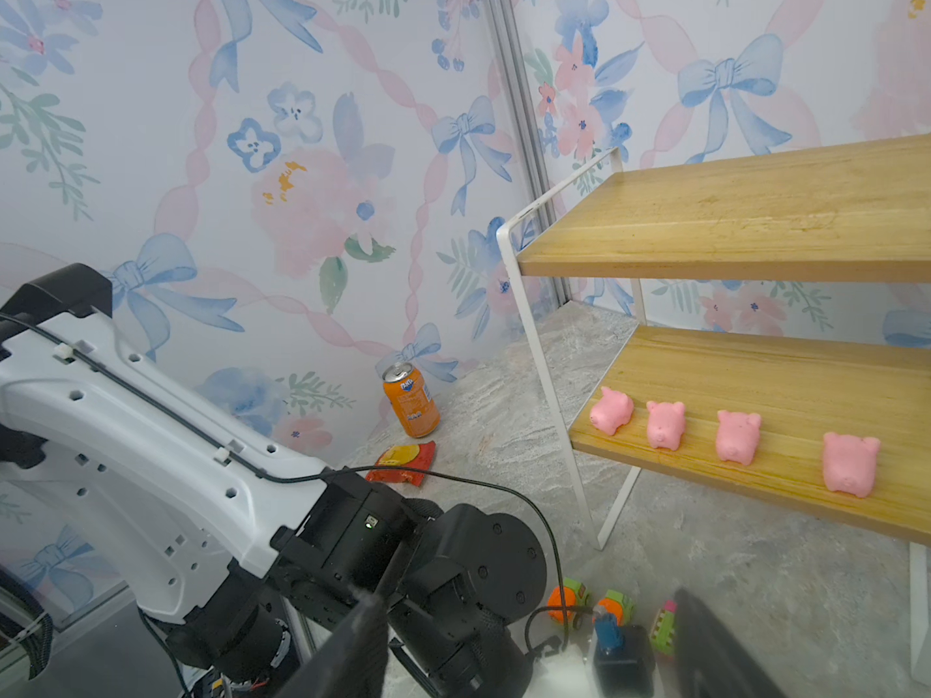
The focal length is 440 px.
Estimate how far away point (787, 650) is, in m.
0.382
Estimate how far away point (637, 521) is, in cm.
51.9
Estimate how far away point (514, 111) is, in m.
0.850
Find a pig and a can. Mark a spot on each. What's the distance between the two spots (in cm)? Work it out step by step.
Pig: pixel (852, 453), depth ≈ 29.8 cm
Can: pixel (413, 404), depth ≈ 71.4 cm
Difference across the image ≈ 41.1 cm
Depth difference = 71.4 − 29.8 = 41.6 cm
Straight-line distance = √(difference across the image² + depth difference²) = √(41.1² + 41.6²) = 58.5 cm
